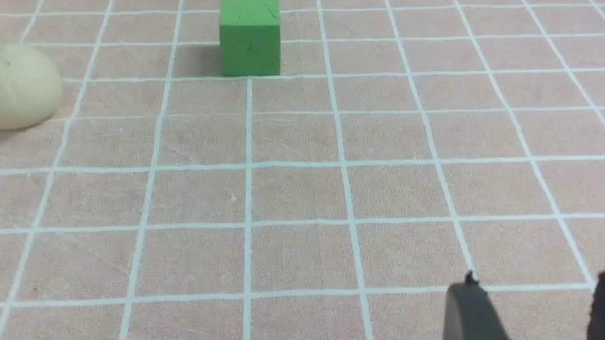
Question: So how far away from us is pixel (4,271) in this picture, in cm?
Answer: 27.0 cm

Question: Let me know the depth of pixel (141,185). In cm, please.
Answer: 31.0 cm

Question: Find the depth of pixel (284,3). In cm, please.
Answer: 44.7 cm

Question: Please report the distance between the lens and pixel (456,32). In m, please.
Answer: 0.425 m

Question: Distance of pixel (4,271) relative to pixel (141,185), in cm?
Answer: 7.3 cm

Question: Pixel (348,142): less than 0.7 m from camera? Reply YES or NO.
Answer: YES

